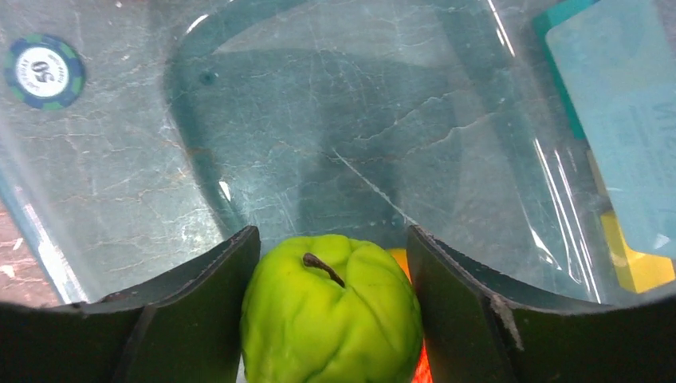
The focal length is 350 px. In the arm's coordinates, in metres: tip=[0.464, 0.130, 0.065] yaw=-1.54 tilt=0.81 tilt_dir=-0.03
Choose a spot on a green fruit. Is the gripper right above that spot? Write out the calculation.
Green fruit: pixel (332, 330)
Going straight down, the gripper lands at: (333, 232)
Error right in the image ≈ -0.003 m
Error up in the image ≈ -0.016 m
Image right, in the arm's axes = (cos(yaw), sin(yaw)) = (cos(-1.54), sin(-1.54)) = (0.031, -1.000)
Image up, in the arm's axes = (-sin(yaw), cos(yaw)) = (1.000, 0.031)
Move = error right × image right + error up × image up = -0.003 × (0.031, -1.000) + (-0.016) × (1.000, 0.031) = (-0.016, 0.003) m
Target = tip + move = (0.464, 0.130) + (-0.016, 0.003) = (0.448, 0.133) m
Length of the move = √((-0.016)² + 0.003²) = 0.016 m
Lined up (within 0.02 m)? 0.016 < 0.02, so yes
